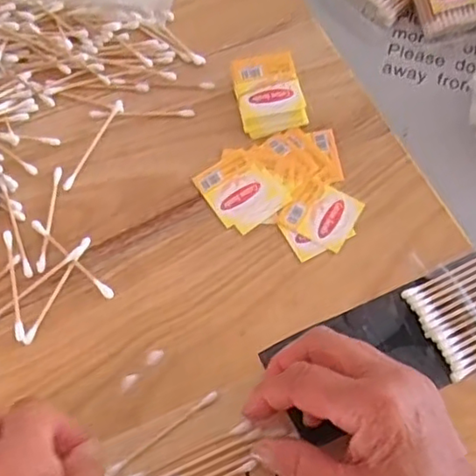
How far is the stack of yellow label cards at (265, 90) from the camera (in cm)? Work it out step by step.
Edge pixels: (260, 55), (279, 132)
True span ≈ 5.3 cm
Span in the image = √((279 − 260)² + (132 − 55)²) = 79 px
Focal length ≈ 620 px
Depth = focal length × true span ÷ span in the image = 620 × 5.3 ÷ 79 = 41.6 cm
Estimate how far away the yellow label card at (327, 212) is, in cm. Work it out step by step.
Edge pixels: (287, 204), (348, 235)
True span ≈ 4.2 cm
Span in the image = √((348 − 287)² + (235 − 204)²) = 68 px
Depth = focal length × true span ÷ span in the image = 620 × 4.2 ÷ 68 = 38.3 cm
